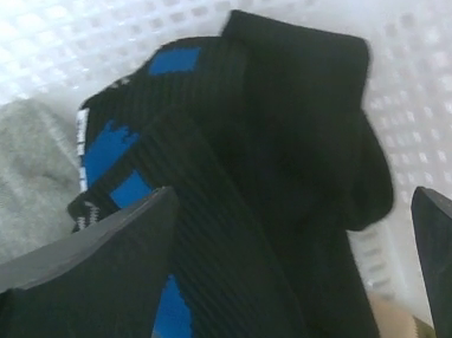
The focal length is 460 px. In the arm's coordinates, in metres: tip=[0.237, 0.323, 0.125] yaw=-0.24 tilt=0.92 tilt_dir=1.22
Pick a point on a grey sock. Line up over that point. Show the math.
Grey sock: at (4, 174)
Going straight down, the gripper lands at: (272, 200)
Error right in the picture ≈ -0.124 m
Error up in the picture ≈ 0.013 m
Picture right, in the arm's axes = (cos(yaw), sin(yaw)) = (cos(-0.24), sin(-0.24)) = (0.971, -0.238)
Picture up, in the arm's axes = (-sin(yaw), cos(yaw)) = (0.238, 0.971)
Move = error right · picture right + error up · picture up = -0.124 · (0.971, -0.238) + 0.013 · (0.238, 0.971) = (-0.117, 0.042) m
Goal = tip + move = (0.237, 0.323) + (-0.117, 0.042) = (0.120, 0.365) m
Length of the move = √((-0.117)² + 0.042²) = 0.124 m
Lined up to begin with (within 0.02 m)? 0.124 ≥ 0.02, so no
